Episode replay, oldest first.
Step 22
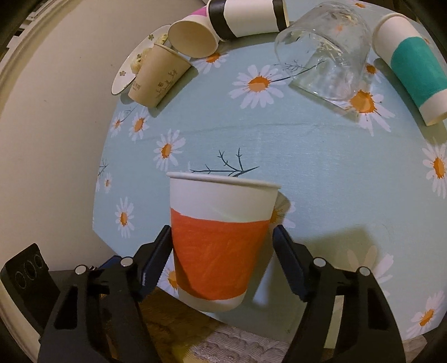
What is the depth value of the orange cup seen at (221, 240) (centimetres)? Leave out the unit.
8.9
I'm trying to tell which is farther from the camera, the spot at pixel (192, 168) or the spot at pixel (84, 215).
spot at pixel (84, 215)
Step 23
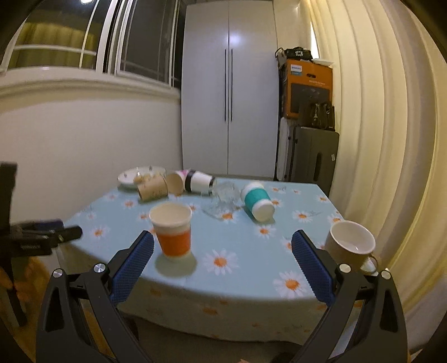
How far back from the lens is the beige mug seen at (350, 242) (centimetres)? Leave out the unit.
26.1
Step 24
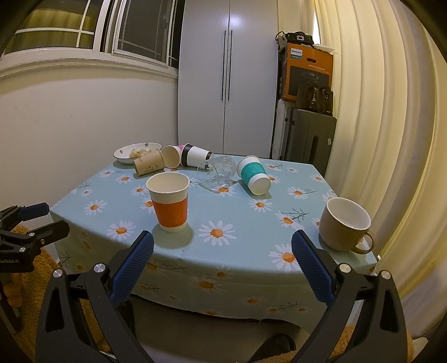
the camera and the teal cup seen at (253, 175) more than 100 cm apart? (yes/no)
No
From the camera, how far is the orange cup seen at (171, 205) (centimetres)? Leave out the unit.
26.2
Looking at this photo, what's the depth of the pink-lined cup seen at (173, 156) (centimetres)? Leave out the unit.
52.6
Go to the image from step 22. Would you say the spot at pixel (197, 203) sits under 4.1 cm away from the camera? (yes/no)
No
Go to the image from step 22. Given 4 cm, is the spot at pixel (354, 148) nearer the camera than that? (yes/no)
No
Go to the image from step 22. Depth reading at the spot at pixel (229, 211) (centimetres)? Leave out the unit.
8.7
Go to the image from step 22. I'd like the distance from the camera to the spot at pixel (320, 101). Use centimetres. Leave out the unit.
12.0
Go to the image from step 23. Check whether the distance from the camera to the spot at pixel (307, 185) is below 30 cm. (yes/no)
No
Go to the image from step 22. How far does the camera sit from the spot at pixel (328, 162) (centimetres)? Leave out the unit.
11.4
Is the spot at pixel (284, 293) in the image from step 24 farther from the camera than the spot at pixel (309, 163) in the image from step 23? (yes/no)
No
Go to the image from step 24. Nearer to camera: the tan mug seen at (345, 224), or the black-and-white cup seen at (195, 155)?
tan mug
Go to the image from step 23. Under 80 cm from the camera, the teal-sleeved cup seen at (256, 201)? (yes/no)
Yes
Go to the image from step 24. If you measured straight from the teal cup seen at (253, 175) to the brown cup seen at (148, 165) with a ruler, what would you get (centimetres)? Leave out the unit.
30.4
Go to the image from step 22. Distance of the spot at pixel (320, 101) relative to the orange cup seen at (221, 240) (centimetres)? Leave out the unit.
14.0
